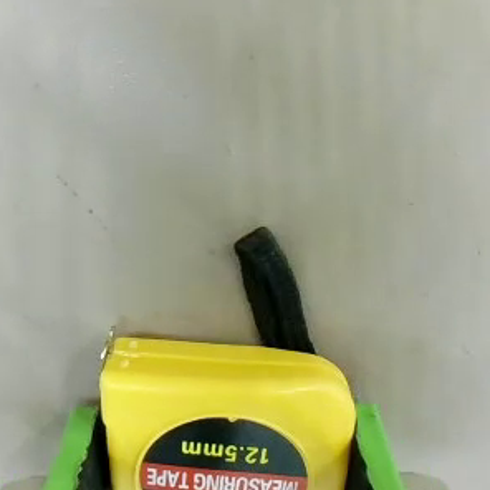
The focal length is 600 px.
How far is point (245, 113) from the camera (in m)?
0.129
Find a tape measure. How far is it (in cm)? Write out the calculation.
Pixel: (227, 434)
Endpoints: (107, 443), (348, 461)
Size in the image = √((348 - 107)² + (461 - 443)²) = 242 px
Physical size ≈ 5.2 cm
Depth = focal length · physical size / size in the image = 600 · 5.2 / 242 = 12.9 cm
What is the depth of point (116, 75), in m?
0.126
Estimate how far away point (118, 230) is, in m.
0.138
